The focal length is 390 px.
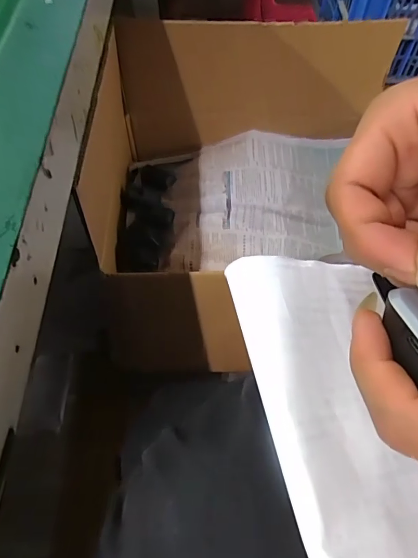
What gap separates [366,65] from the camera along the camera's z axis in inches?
25.82

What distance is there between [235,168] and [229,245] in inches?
6.47

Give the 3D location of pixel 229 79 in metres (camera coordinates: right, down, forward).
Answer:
(0.037, -0.351, 0.676)

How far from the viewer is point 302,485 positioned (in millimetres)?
146

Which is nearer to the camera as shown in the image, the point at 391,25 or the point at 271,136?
the point at 391,25

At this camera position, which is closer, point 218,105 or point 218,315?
point 218,315

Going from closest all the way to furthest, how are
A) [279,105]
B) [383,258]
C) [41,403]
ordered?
[383,258]
[279,105]
[41,403]

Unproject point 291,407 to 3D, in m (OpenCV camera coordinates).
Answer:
(0.033, 0.050, 0.158)

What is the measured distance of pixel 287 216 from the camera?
0.73m

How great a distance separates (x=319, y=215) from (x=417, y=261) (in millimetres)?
647

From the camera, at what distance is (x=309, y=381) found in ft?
0.56

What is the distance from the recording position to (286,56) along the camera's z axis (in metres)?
0.63

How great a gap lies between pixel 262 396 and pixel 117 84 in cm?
69.8

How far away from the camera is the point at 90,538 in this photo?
817 millimetres

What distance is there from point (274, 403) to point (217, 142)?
73.6cm

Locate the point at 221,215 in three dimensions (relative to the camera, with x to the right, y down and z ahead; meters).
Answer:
(0.024, -0.119, 0.724)

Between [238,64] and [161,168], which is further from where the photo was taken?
[161,168]

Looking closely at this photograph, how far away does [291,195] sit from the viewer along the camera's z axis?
29.67 inches

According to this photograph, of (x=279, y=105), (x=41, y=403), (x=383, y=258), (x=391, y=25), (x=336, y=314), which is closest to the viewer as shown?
(x=383, y=258)

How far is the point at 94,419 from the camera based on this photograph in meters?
0.90

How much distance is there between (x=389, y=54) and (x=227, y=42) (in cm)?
28.4

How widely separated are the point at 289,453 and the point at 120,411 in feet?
2.75

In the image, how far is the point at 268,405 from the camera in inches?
6.30
